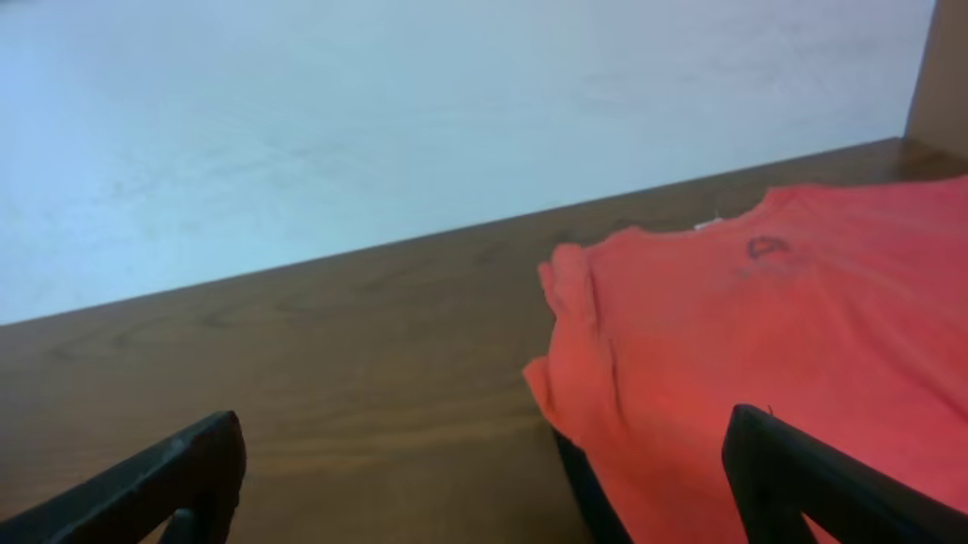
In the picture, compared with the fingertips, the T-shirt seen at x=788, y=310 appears higher.
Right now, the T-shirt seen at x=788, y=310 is 37.9 centimetres from the gripper tips.
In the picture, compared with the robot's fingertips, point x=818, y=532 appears lower.
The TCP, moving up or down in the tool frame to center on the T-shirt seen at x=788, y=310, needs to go 11.8 centimetres down.
